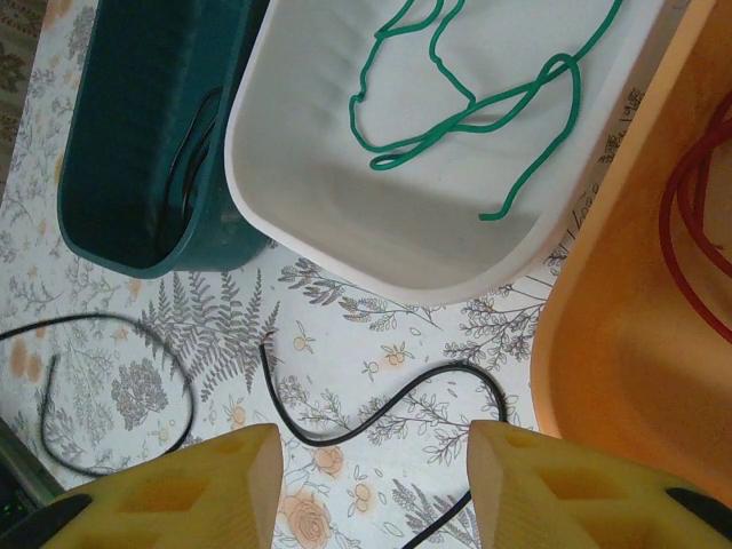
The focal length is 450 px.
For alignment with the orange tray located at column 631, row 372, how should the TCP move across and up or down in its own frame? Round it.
Right 10 centimetres and down 3 centimetres
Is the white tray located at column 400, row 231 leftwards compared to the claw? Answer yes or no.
No
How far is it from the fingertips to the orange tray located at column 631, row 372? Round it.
12 centimetres
